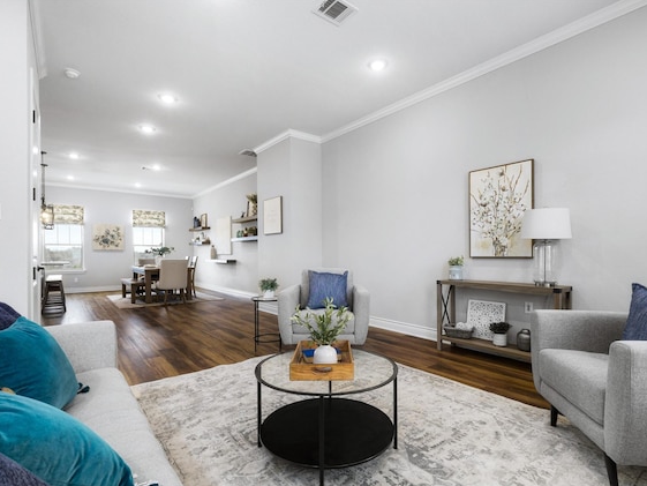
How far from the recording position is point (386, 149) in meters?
4.50

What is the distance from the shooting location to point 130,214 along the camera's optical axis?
10035 millimetres

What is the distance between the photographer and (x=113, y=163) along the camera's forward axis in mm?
7257

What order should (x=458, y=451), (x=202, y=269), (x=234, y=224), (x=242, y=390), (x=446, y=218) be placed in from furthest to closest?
(x=202, y=269) → (x=234, y=224) → (x=446, y=218) → (x=242, y=390) → (x=458, y=451)

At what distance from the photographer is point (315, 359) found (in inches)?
70.9

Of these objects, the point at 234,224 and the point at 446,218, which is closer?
the point at 446,218

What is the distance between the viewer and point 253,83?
3.90 metres

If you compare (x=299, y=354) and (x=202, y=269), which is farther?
(x=202, y=269)

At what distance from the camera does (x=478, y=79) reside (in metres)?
3.56

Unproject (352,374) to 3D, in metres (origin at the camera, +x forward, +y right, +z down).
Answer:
(1.68, 0.14, 0.62)

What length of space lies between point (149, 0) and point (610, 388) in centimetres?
360

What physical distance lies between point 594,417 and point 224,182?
8637 millimetres

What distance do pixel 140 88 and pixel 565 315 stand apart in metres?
4.49

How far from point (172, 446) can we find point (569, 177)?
3426 millimetres

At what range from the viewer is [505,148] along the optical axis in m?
3.35

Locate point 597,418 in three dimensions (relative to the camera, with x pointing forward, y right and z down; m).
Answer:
(1.52, 1.19, 0.76)

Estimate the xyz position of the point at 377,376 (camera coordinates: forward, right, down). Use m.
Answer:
(1.75, 0.27, 0.66)

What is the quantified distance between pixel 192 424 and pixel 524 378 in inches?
97.0

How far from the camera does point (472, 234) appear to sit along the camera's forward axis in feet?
11.7

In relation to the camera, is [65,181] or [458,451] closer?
[458,451]

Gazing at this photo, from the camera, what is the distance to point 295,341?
336 cm

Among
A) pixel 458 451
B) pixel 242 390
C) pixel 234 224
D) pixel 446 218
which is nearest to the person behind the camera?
pixel 458 451

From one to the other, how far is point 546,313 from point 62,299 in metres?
7.67
